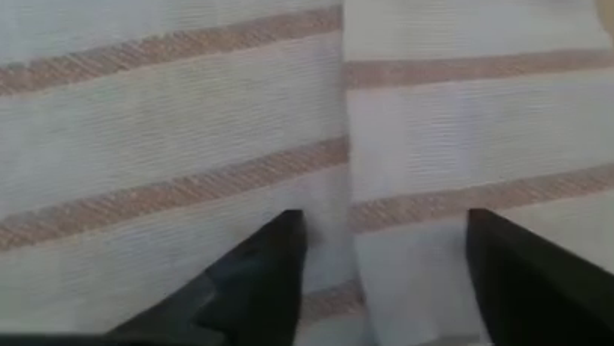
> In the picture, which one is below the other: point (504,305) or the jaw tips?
point (504,305)
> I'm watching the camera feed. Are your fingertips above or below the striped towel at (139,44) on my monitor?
below
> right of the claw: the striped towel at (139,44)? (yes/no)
no
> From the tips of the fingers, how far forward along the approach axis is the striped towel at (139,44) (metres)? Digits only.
0.012
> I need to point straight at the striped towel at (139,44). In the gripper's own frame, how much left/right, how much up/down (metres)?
left by 0.052 / up by 0.041
